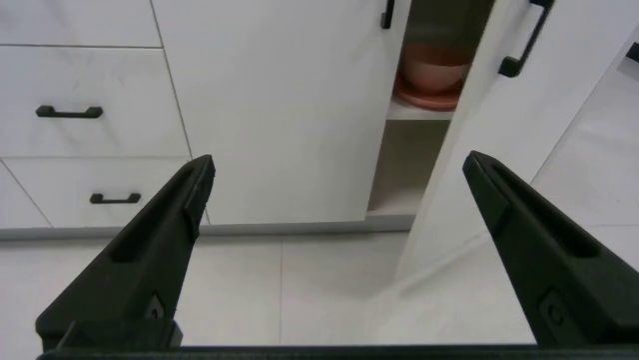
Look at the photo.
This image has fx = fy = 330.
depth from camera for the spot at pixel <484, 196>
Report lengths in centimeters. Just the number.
12

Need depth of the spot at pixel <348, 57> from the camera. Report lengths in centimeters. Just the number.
56

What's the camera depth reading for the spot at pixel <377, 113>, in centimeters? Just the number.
64

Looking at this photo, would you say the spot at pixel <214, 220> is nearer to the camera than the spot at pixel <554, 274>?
No

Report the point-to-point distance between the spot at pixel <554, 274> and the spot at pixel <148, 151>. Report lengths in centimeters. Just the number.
70

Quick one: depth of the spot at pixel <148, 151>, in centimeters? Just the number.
65

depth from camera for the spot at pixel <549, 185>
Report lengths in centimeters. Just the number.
115

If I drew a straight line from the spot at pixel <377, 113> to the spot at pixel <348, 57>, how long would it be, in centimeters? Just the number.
13

